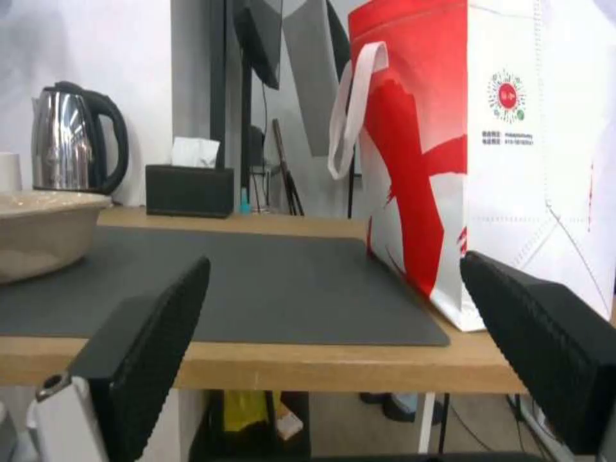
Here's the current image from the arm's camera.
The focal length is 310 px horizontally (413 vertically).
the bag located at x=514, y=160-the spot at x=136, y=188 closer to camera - the bag located at x=514, y=160
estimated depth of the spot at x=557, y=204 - 33 cm
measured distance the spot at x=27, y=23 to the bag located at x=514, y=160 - 113 cm
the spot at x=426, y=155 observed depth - 34 cm
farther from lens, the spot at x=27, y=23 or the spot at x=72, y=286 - the spot at x=27, y=23
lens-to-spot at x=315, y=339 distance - 30 cm
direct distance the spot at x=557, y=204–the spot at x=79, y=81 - 107 cm
